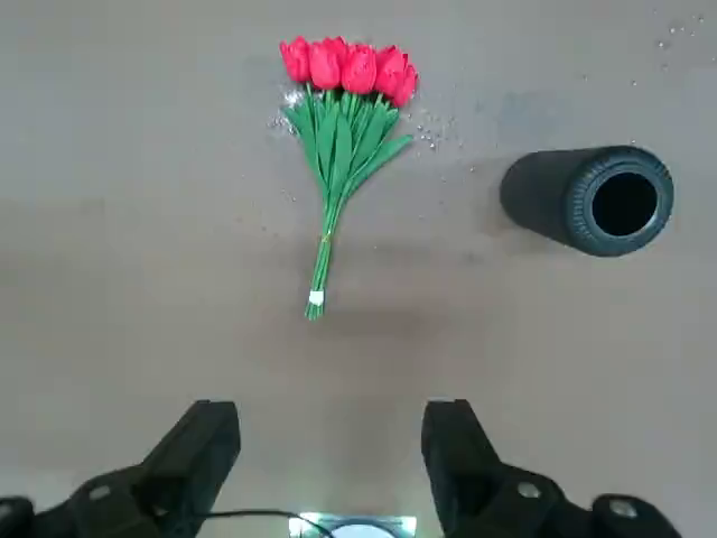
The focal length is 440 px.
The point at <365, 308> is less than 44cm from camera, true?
Nope.
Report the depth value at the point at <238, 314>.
59cm.
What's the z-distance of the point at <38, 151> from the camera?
54cm.
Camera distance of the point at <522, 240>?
56cm.
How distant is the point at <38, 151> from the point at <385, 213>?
45cm.
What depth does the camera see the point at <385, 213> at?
55cm.
